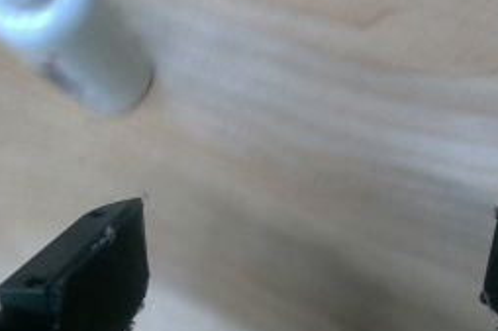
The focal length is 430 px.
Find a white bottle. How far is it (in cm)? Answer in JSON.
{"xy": [48, 14], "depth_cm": 10.6}
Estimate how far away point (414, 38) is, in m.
0.16
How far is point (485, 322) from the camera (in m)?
0.14
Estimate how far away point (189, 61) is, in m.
0.16
